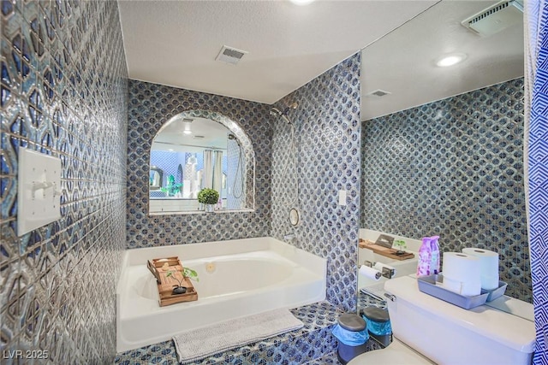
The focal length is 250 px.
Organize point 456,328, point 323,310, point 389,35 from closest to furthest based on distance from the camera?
1. point 456,328
2. point 389,35
3. point 323,310

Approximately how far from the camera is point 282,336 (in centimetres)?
172

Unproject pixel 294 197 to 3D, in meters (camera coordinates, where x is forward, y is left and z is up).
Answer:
(2.84, -0.23, -0.18)

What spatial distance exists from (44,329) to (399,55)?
2.28 m

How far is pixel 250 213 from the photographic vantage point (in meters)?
3.20

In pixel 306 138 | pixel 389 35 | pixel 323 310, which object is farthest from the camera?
pixel 306 138

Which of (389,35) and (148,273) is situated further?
(148,273)

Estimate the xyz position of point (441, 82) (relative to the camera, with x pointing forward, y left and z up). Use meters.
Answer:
(1.55, -1.04, 0.63)

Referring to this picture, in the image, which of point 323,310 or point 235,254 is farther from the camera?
point 235,254

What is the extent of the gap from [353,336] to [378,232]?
0.76 meters

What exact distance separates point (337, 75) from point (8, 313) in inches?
94.0

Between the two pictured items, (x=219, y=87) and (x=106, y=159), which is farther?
(x=219, y=87)

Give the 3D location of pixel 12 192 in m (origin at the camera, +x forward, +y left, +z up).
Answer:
(0.36, 0.38, -0.01)

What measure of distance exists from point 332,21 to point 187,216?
2.37 m

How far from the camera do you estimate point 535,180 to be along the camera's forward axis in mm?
922

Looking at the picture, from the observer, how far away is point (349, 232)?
6.77ft

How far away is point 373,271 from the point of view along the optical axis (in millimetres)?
1857

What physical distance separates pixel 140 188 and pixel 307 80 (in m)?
2.09

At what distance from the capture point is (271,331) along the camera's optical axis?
68.4 inches

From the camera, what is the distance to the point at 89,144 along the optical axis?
0.84 metres

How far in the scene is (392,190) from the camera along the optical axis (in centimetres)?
182

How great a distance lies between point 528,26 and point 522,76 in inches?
10.2

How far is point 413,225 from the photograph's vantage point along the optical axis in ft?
5.47
